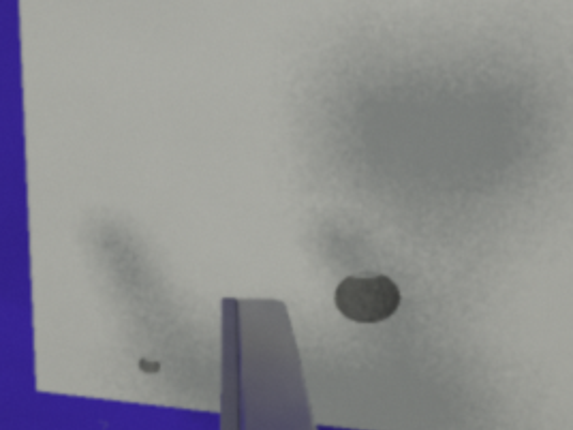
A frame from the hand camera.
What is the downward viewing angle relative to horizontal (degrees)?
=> approx. 56 degrees
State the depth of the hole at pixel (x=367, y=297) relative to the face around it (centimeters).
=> approx. 2.0 cm
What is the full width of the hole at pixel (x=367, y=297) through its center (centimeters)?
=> approx. 1.8 cm
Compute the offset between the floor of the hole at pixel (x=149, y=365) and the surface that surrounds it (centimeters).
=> approx. 0.5 cm
